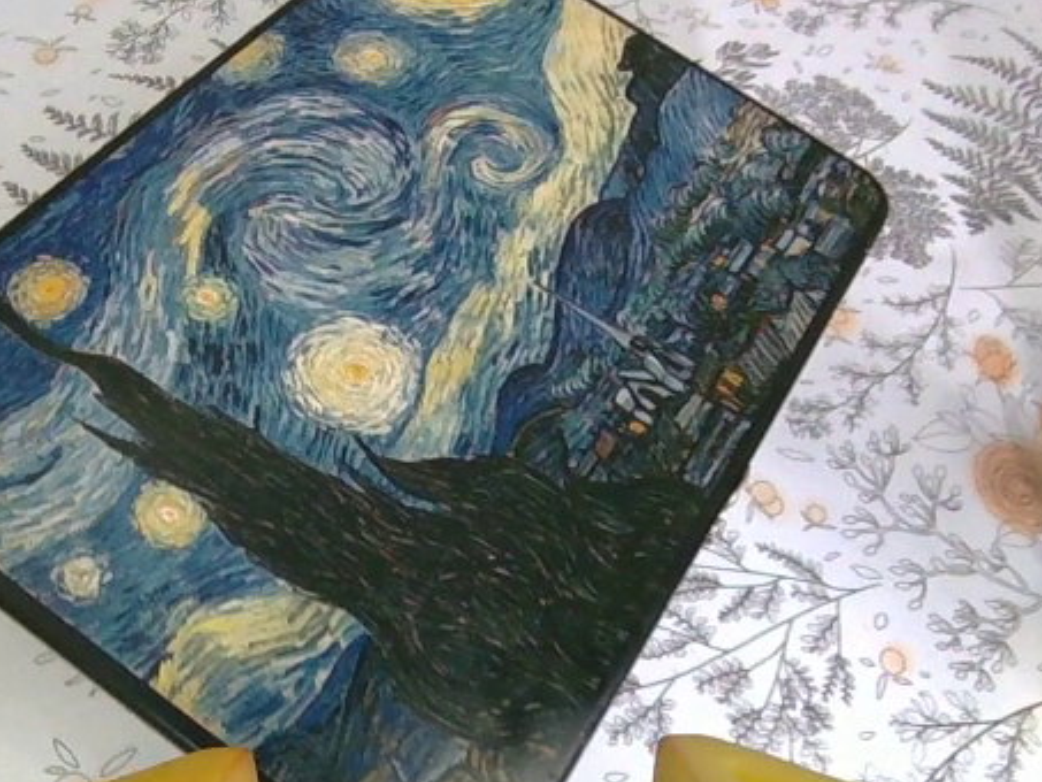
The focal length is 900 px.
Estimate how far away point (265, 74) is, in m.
0.24
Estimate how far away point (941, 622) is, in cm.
30.8
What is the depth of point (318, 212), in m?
0.23
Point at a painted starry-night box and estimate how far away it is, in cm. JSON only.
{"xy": [348, 412], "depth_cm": 20.7}
